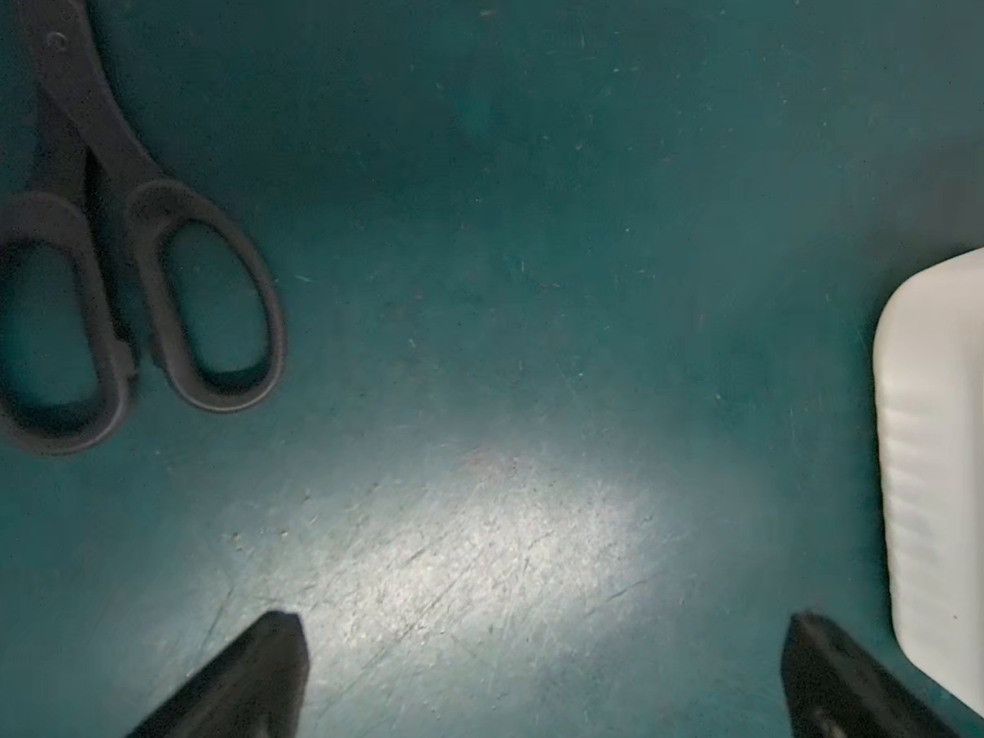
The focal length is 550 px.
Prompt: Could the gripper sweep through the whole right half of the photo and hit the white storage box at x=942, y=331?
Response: Yes.

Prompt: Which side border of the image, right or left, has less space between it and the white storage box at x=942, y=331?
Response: Right.

